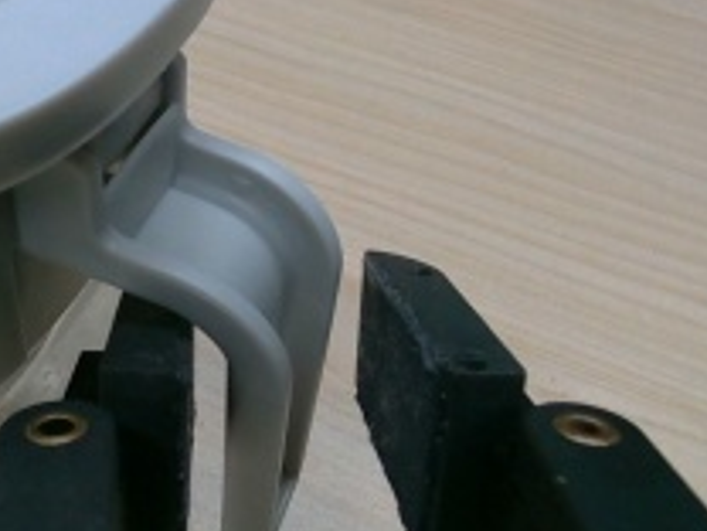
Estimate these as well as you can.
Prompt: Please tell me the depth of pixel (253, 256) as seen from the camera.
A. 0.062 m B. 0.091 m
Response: B

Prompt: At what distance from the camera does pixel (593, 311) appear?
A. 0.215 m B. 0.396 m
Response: A

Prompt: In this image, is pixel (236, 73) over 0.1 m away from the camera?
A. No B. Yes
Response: B

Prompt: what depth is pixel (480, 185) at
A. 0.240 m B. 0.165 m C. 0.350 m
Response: A

